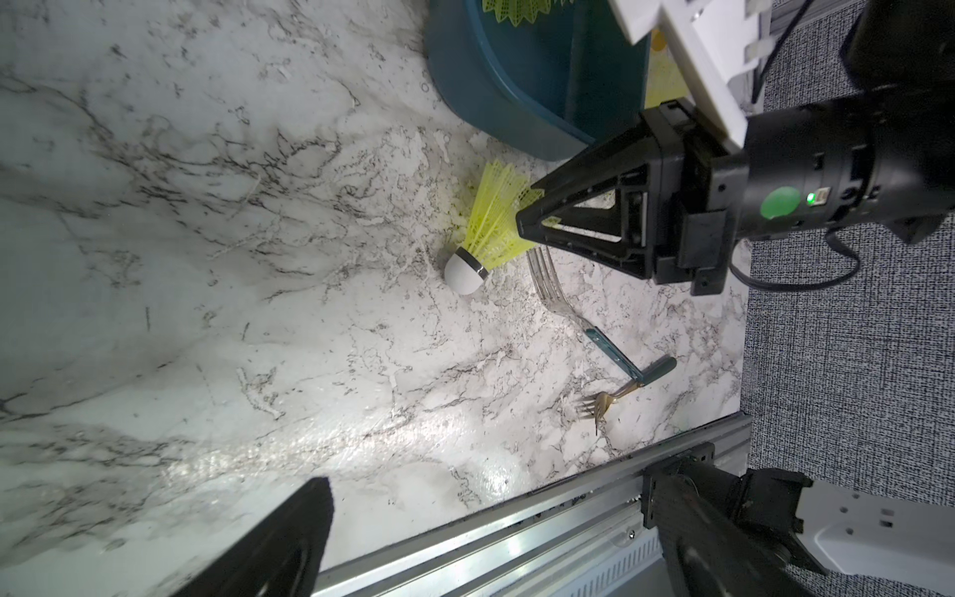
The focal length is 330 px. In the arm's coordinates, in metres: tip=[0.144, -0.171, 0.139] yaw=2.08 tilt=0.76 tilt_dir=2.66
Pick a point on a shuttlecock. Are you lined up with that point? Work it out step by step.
Shuttlecock: at (492, 245)
Where the gripper would land if lowered vertically: (350, 381)
Error right in the image ≈ 0.081 m
Error up in the image ≈ 0.076 m
Image right, in the arm's axes = (cos(yaw), sin(yaw)) = (cos(2.08), sin(2.08)) = (-0.487, 0.873)
Image up, in the arm's axes = (-sin(yaw), cos(yaw)) = (-0.873, -0.487)
Move = error right × image right + error up × image up = 0.081 × (-0.487, 0.873) + 0.076 × (-0.873, -0.487) = (-0.106, 0.034) m
Goal = tip + move = (0.144, -0.171) + (-0.106, 0.034) = (0.038, -0.137) m
Length of the move = √((-0.106)² + 0.034²) = 0.111 m
Lined up (within 0.02 m)? 0.111 ≥ 0.02, so no
